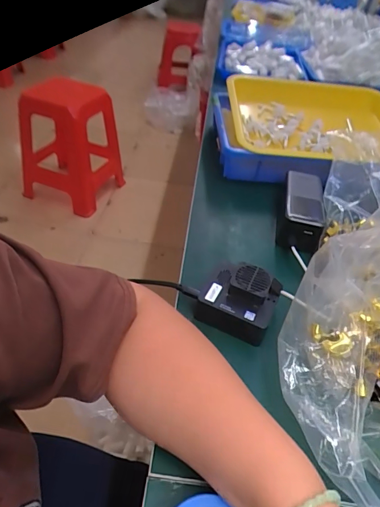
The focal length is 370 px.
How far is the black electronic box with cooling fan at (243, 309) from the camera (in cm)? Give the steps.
Edge pixels: (200, 292), (269, 324)
Physical span ≈ 8.3 cm
Span in the image = √((269 - 200)² + (324 - 292)²) = 76 px
Distance from the camera = focal length · physical span / span in the image = 370 · 8.3 / 76 = 40.4 cm
